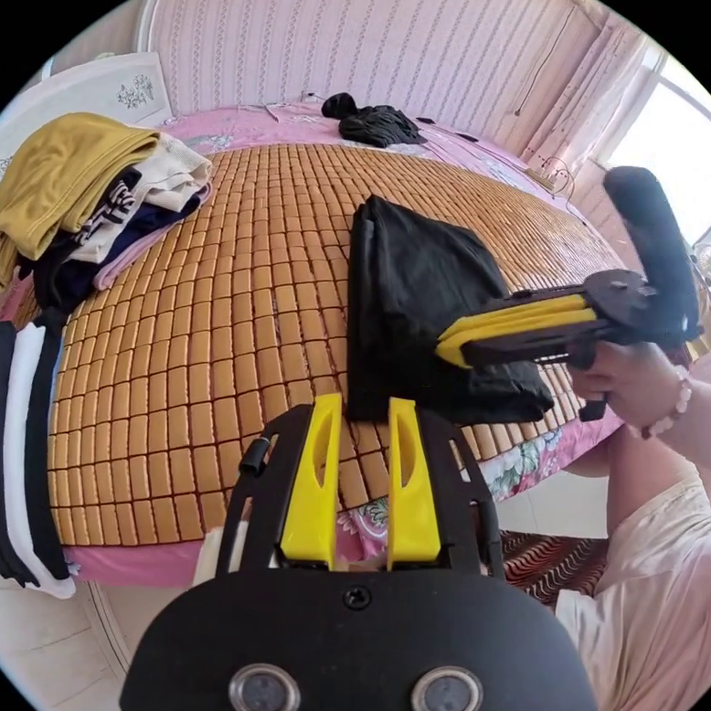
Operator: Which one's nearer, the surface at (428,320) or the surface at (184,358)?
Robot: The surface at (184,358)
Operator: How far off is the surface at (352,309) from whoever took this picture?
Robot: 0.29 m
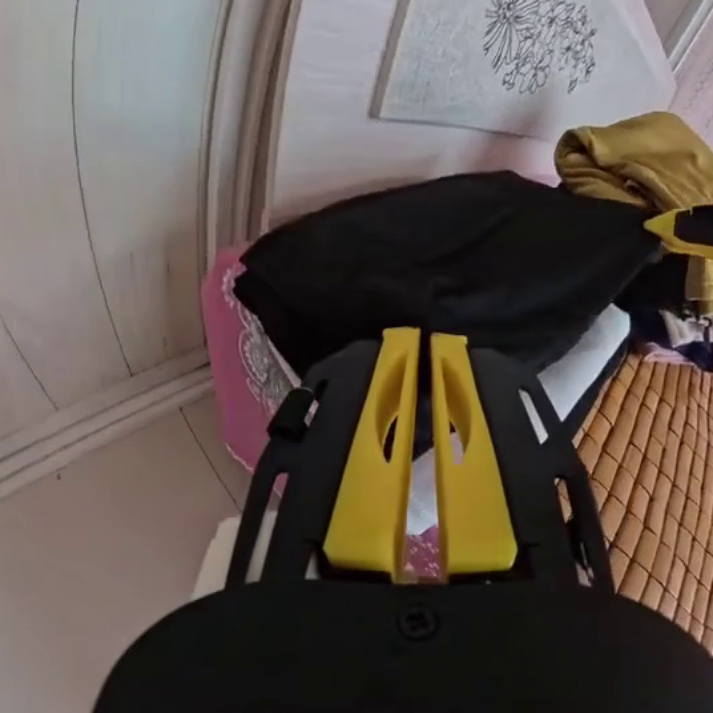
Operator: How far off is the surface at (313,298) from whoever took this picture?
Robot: 0.30 m
